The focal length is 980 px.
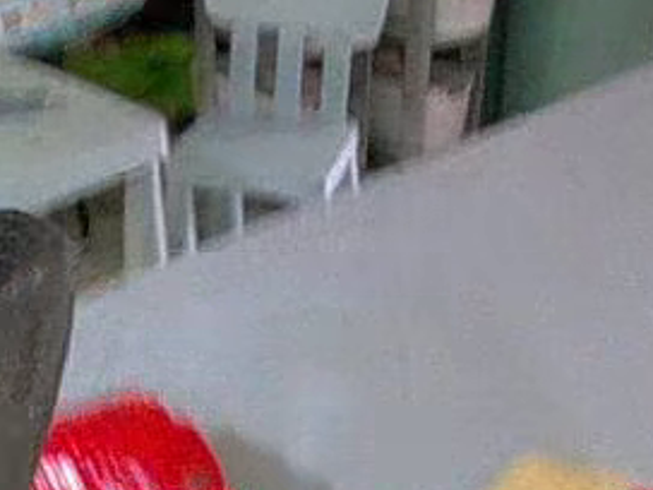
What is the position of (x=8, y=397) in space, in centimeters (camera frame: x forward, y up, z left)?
(8.1, -1.3, 2.7)

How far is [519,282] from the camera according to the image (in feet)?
1.47

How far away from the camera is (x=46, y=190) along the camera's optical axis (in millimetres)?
1133

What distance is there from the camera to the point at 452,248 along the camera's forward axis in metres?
0.47

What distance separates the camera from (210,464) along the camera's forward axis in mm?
272

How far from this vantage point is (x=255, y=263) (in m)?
0.44

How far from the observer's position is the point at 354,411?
0.35 metres

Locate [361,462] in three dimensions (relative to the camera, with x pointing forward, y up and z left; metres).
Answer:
(0.327, -0.071, -0.011)

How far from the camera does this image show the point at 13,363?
0.268ft

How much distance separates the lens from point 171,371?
1.194 ft

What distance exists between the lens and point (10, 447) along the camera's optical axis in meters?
0.08
